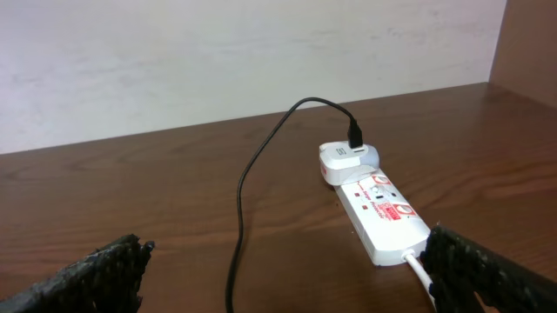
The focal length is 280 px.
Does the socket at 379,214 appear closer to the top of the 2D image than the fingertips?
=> yes
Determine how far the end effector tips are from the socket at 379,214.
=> roughly 232 millimetres
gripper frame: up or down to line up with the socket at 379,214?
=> down
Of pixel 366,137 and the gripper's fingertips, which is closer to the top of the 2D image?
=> pixel 366,137
